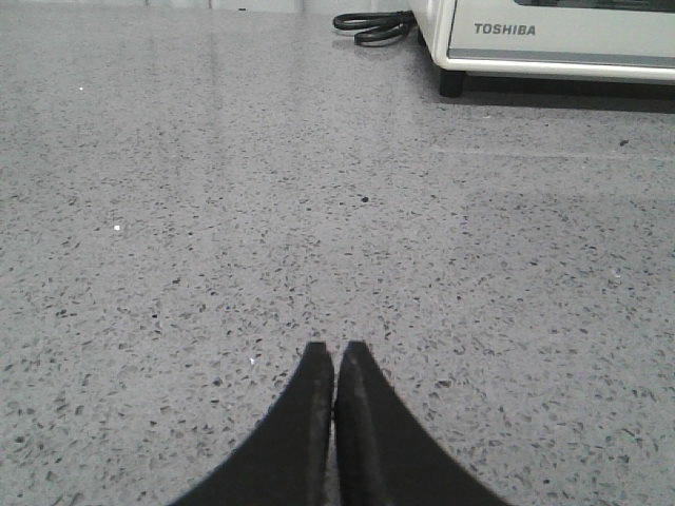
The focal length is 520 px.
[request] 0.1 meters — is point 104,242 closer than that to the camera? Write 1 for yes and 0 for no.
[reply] 0
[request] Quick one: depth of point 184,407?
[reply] 0.159 meters
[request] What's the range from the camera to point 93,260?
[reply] 0.216 meters
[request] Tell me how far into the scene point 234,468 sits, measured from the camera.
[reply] 0.064 meters
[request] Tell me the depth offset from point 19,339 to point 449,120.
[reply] 0.169 meters
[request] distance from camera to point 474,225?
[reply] 0.245 meters
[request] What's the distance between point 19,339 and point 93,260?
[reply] 0.045 meters
